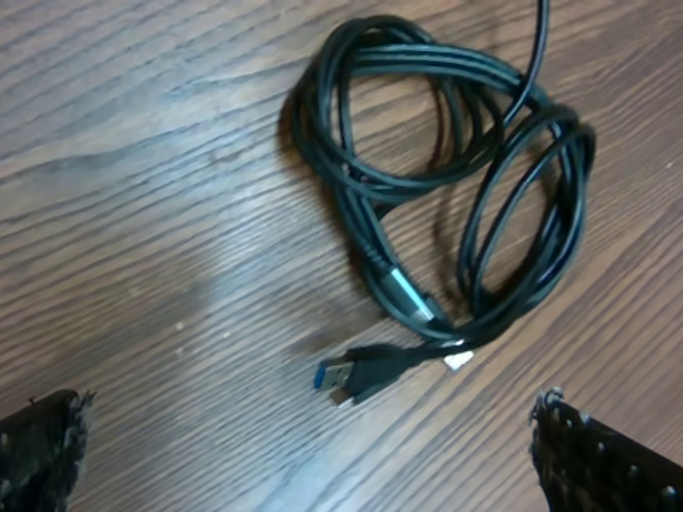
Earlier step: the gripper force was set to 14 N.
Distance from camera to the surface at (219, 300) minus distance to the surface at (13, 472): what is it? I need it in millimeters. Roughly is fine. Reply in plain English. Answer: Something like 120 mm.
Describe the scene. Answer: A bundled black cable lies on a brown wood-grain surface, with a blue-tipped USB plug at one end of the bundle. Dark gripper fingers with ragged edges show in the two lower corners, and light reflects off the surface on the left.
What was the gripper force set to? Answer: The gripper force was set to 14 N.
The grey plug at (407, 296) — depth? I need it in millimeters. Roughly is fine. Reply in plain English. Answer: It's about 196 mm away.
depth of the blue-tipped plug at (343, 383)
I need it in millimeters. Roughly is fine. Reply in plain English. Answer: Its depth is about 170 mm.
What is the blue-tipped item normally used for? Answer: Plugging into a USB port
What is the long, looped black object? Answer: It is a black cable bundled into loops.
